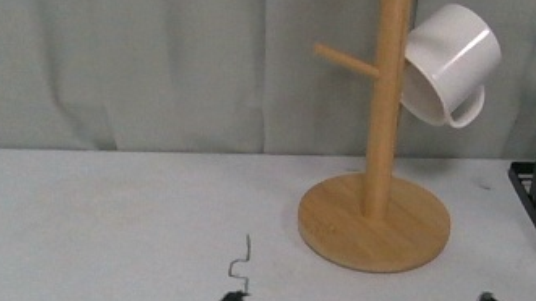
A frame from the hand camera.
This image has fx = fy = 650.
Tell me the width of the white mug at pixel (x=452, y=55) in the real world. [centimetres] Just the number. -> 6.3
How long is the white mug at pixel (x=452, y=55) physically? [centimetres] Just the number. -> 8.9
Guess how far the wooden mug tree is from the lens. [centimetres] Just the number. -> 52.5
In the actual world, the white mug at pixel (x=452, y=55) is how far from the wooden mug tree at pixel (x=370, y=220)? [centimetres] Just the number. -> 14.8
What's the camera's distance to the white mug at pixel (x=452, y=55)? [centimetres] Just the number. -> 46.4
